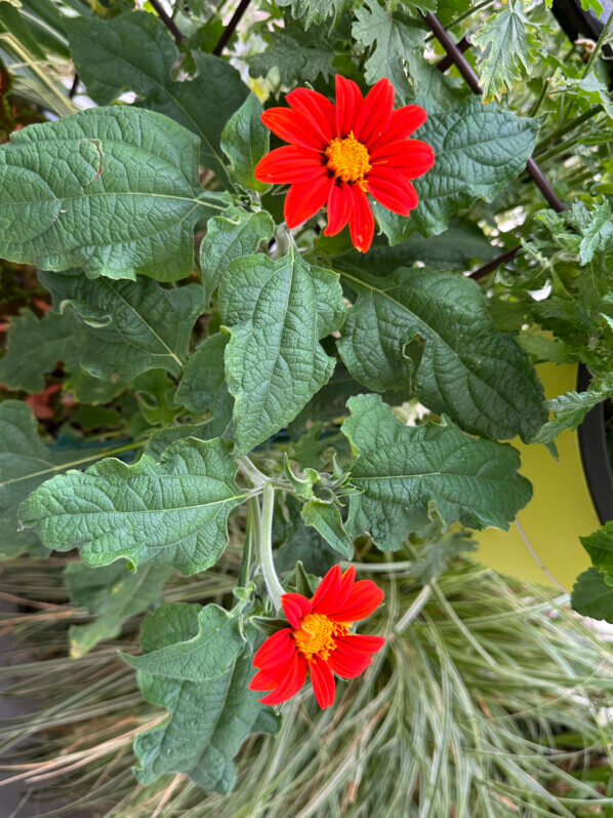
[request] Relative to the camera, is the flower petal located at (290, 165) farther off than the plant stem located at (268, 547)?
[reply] no
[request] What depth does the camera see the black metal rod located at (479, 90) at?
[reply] Along the camera's viewing axis, the black metal rod located at (479, 90) is 0.35 m out.
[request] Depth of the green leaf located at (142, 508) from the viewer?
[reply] The camera sees the green leaf located at (142, 508) at a depth of 0.33 m.
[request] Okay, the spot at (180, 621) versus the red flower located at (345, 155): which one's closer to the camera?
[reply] Looking at the spot at (180, 621) and the red flower located at (345, 155), the camera sits closer to the red flower located at (345, 155).
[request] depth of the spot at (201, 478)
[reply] The image puts the spot at (201, 478) at a depth of 0.34 m.
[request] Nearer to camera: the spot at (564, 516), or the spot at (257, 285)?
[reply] Of the spot at (564, 516) and the spot at (257, 285), the shallower in depth is the spot at (257, 285).
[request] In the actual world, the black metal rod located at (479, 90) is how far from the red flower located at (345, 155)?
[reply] The real-world distance between the black metal rod located at (479, 90) and the red flower located at (345, 155) is approximately 0.08 m.
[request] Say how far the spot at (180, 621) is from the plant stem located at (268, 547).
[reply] The distance of the spot at (180, 621) from the plant stem located at (268, 547) is about 0.06 m.
